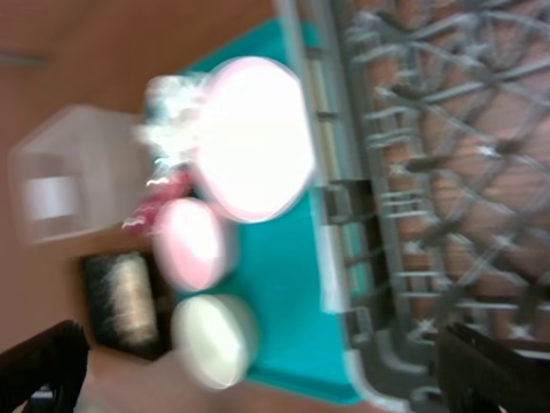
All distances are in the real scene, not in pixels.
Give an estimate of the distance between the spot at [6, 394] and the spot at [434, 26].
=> About 0.325 m.
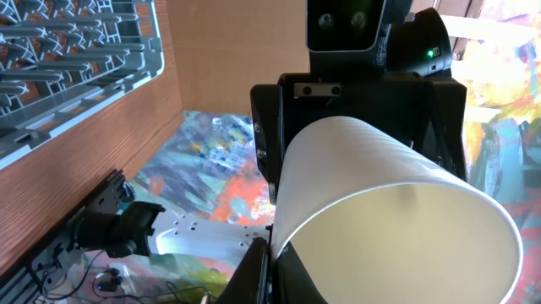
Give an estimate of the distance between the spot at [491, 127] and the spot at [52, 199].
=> About 1.157 m.
